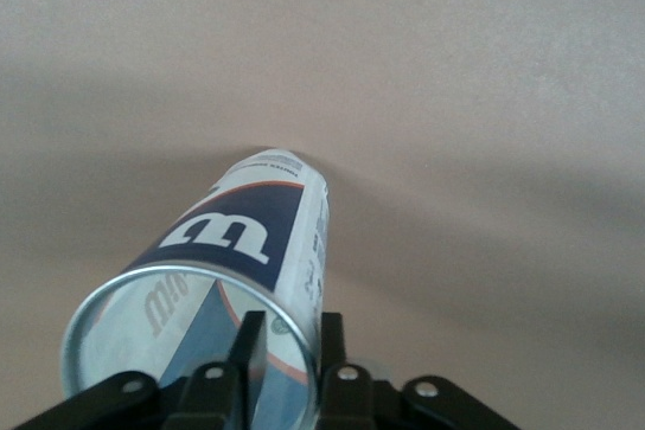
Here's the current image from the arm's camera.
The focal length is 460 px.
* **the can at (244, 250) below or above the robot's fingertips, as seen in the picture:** above
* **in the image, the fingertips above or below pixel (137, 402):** above
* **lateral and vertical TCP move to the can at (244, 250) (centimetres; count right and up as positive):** -1.5, 4.2
